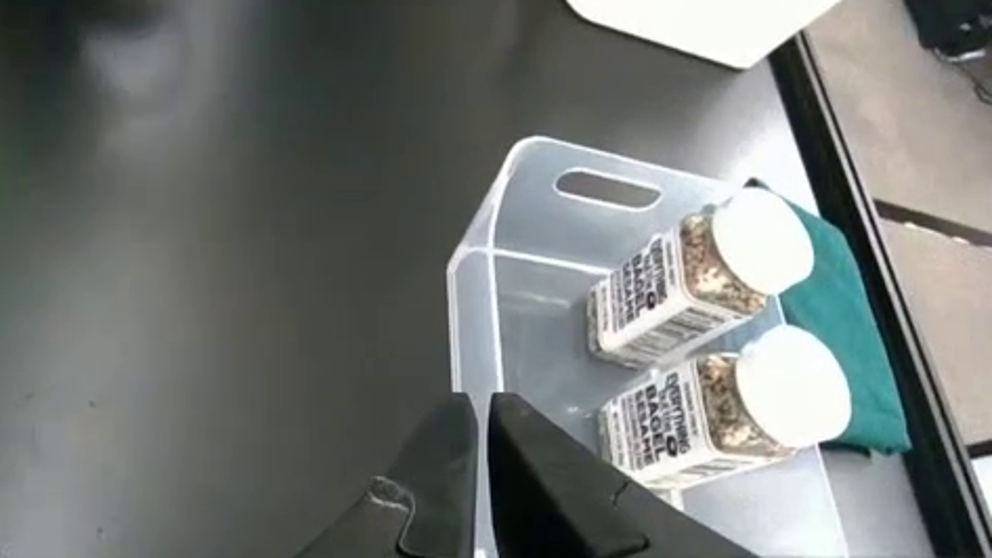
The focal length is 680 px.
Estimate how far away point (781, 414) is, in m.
0.25
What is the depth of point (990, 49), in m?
2.75
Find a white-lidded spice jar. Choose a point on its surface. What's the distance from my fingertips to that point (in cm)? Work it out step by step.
Where the fingertips would meet: pixel (493, 430), depth ~ 10.9 cm
White-lidded spice jar: pixel (722, 414), depth ~ 26.6 cm
Ahead = object depth - fingertip depth = 26.6 - 10.9 = 15.7 cm
Right of the fingertips ~ 10.5 cm
Down from the fingertips ~ 2.1 cm
Total distance = sqrt(ahead**2 + right**2 + down**2) = sqrt(15.7**2 + 10.5**2 + 2.1**2) = 19.0 cm
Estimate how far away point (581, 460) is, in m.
0.08
